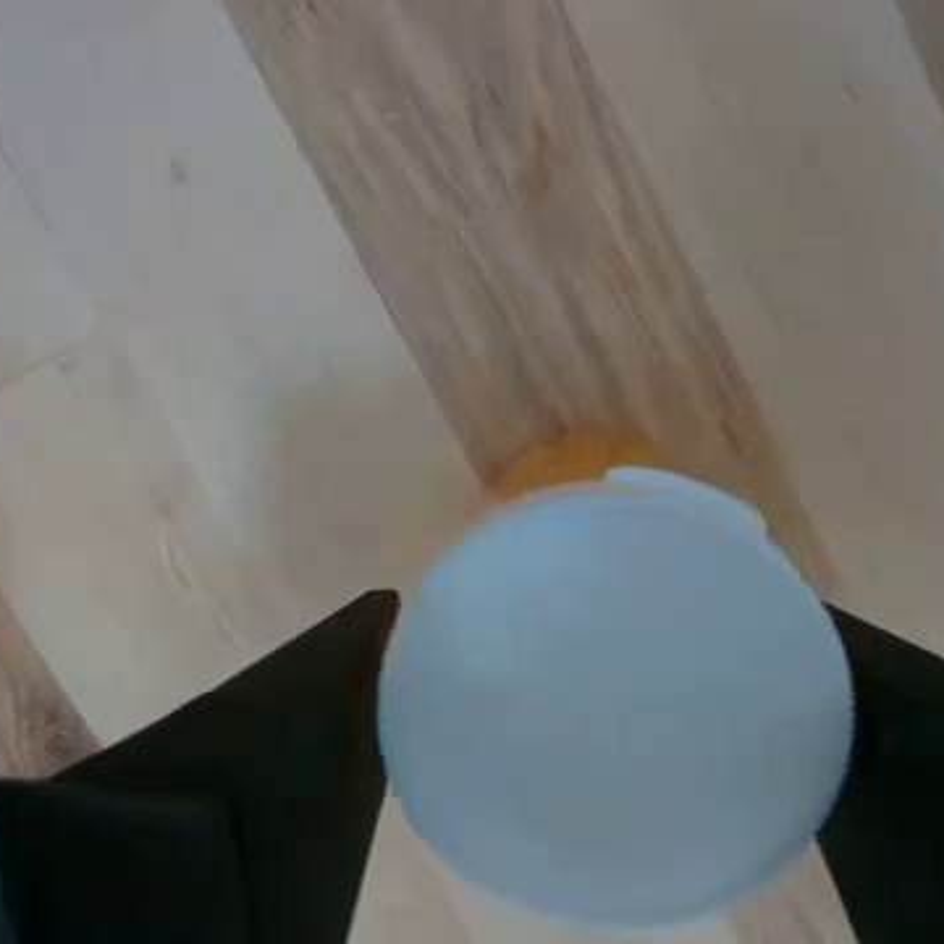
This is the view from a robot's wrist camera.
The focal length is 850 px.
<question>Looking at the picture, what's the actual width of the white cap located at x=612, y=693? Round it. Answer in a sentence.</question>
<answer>Edge to edge, the white cap located at x=612, y=693 spans 0.04 m.</answer>
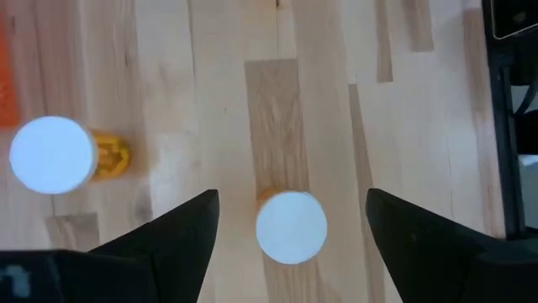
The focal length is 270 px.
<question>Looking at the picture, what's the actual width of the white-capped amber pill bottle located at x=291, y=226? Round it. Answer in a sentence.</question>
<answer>Edge to edge, the white-capped amber pill bottle located at x=291, y=226 spans 0.04 m.</answer>
